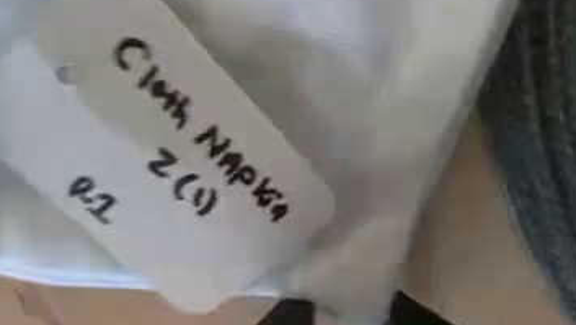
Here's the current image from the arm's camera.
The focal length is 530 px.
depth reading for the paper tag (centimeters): 9.0
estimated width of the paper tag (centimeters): 3.7
